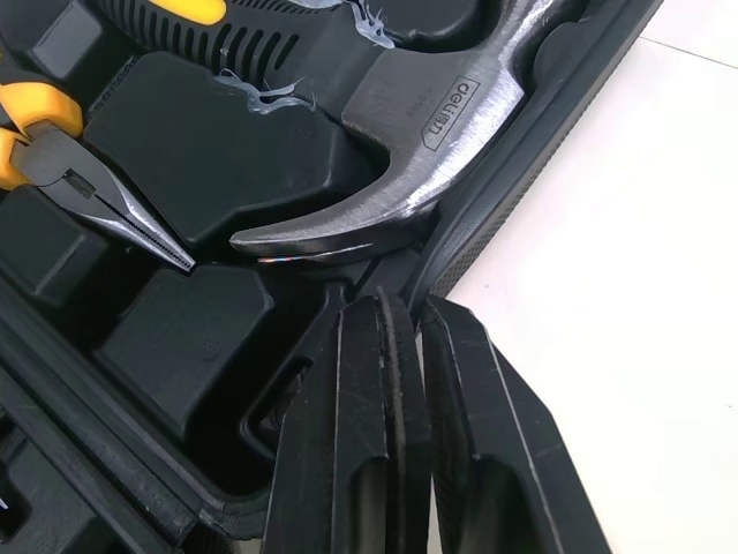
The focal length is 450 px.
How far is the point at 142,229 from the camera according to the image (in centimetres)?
10.1

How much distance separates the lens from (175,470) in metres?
0.082

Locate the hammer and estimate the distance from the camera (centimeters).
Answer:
(403,150), 9.5 centimeters

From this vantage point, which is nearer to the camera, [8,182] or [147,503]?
[147,503]

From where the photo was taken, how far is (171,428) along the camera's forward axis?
86 mm

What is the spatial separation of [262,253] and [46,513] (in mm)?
66

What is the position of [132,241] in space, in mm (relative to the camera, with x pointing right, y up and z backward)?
(-54, 9, -102)

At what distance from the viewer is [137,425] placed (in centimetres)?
8.5

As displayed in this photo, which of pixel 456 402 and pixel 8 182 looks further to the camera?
pixel 8 182

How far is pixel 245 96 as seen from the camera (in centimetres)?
10.6

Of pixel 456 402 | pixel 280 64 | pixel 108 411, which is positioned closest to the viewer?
pixel 456 402

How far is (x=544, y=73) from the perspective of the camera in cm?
10.0

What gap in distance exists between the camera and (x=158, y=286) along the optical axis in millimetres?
97

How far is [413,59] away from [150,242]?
72mm

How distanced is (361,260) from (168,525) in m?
0.062

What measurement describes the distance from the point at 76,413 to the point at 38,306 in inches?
1.09

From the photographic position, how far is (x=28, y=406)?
0.094 m

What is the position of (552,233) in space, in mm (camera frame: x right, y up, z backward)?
(42, 11, -105)
